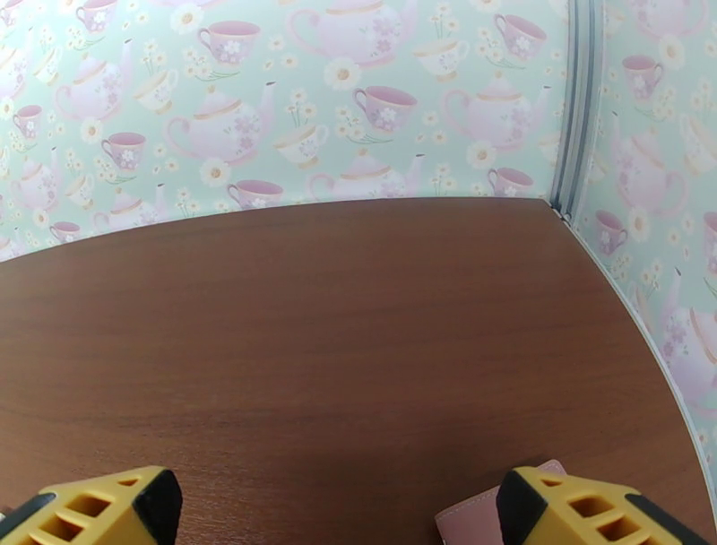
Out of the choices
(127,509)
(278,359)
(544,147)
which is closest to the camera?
(127,509)

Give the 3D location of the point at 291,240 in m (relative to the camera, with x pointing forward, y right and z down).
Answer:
(0.357, -0.055, -0.058)

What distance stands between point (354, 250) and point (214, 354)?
0.15 metres

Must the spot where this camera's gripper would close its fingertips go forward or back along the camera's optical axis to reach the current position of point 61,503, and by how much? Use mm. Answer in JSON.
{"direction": "back", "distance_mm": 38}

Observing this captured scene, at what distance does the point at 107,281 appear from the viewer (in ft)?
1.10

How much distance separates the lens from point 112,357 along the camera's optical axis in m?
0.26

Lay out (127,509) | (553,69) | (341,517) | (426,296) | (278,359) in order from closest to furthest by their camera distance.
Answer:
1. (127,509)
2. (341,517)
3. (278,359)
4. (426,296)
5. (553,69)

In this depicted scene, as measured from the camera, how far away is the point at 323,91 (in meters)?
0.36

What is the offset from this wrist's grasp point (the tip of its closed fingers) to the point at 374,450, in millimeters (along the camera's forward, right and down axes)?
(109, 12, 34)

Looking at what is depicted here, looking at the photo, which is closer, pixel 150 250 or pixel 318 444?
pixel 318 444

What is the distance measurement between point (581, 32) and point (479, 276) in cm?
33.7

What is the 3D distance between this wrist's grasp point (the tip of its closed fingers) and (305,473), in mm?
113

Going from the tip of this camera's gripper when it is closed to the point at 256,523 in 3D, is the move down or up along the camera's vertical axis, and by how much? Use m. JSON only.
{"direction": "down", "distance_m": 0.068}

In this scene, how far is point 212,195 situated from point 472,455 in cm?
40.6

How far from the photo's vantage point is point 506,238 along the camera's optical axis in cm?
34.4

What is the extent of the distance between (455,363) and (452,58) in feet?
1.07

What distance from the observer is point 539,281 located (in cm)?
29.5

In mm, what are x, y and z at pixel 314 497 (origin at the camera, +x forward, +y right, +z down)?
(180, -18, 103)

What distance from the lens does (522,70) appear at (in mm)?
339

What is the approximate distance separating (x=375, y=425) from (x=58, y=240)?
55.9 centimetres

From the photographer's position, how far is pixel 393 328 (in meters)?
0.27

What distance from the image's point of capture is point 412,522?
16.6 centimetres

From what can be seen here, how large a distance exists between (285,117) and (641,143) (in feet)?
1.30

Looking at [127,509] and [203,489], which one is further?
[203,489]

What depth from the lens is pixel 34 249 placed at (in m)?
0.45

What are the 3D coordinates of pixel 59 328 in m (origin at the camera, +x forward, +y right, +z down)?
(0.287, -0.287, 0.027)

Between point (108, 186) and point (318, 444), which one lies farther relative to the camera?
point (108, 186)
